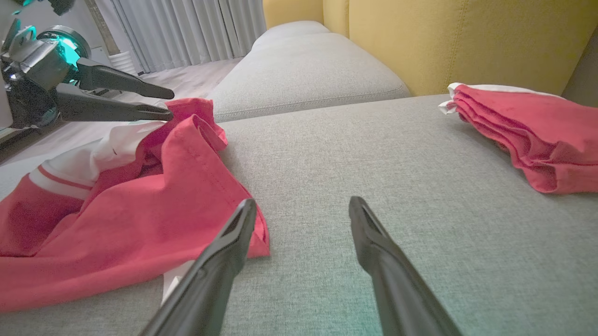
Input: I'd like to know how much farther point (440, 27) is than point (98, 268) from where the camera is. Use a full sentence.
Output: Behind point (98, 268), at a greater camera distance, sits point (440, 27), by 294 mm.
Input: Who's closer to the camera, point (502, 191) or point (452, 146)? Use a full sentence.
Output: In the comparison between point (502, 191) and point (452, 146), the closer to the camera is point (502, 191).
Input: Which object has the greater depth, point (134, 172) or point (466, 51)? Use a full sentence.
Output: Out of point (134, 172) and point (466, 51), the one further from the camera is point (466, 51).
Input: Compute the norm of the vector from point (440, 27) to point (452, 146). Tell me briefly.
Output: As the crow flies, point (440, 27) to point (452, 146) is 376 mm.
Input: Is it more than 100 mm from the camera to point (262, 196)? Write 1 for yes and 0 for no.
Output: 1
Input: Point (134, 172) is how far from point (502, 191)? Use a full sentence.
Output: The vector from point (502, 191) to point (134, 172) has a length of 315 mm.
